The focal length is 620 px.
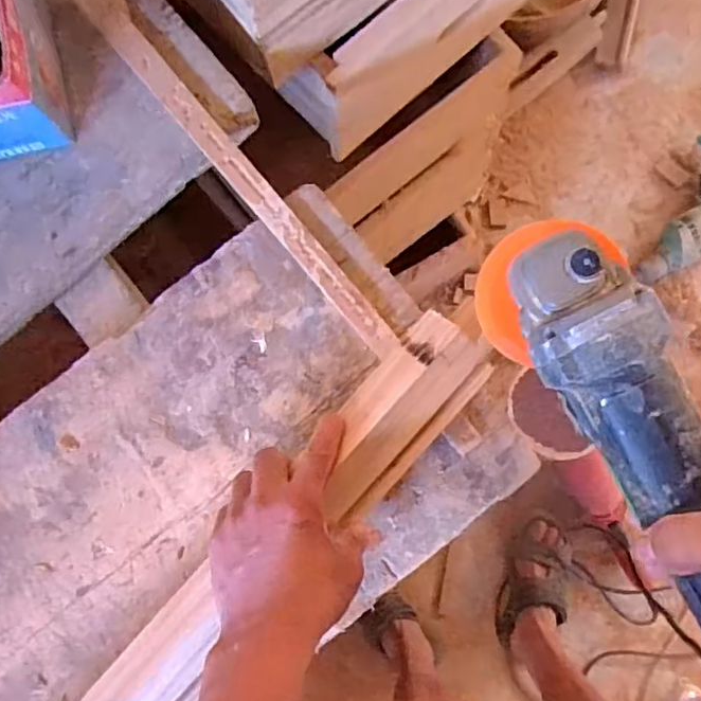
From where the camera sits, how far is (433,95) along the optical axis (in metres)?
0.760

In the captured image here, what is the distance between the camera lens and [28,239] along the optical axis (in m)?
0.536

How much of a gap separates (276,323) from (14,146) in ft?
0.867

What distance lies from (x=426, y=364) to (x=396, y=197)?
471mm

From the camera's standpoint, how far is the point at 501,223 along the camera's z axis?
1.212 meters

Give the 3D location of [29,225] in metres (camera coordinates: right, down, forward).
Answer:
(-0.275, -0.106, 0.536)

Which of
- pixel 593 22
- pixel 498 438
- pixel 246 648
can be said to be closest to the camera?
pixel 246 648

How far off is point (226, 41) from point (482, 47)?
0.300 m

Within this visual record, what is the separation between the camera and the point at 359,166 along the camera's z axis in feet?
2.556

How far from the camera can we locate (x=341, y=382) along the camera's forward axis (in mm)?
501

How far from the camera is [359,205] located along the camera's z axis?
817 millimetres

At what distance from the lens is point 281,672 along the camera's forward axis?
0.336m

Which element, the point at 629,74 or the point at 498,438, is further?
the point at 629,74

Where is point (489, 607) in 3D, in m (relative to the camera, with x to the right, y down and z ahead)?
(0.255, 0.472, 1.118)

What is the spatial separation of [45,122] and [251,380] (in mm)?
253

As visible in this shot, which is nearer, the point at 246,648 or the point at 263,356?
the point at 246,648

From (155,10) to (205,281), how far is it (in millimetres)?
233

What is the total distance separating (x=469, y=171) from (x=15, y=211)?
0.609 metres

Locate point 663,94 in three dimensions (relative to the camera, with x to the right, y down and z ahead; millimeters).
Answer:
(580, -470, 1218)

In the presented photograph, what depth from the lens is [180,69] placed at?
1.750 feet

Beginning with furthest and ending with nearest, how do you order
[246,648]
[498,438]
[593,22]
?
1. [593,22]
2. [498,438]
3. [246,648]

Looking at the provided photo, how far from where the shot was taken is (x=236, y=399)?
50.6 cm

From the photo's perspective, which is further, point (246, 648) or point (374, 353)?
point (374, 353)
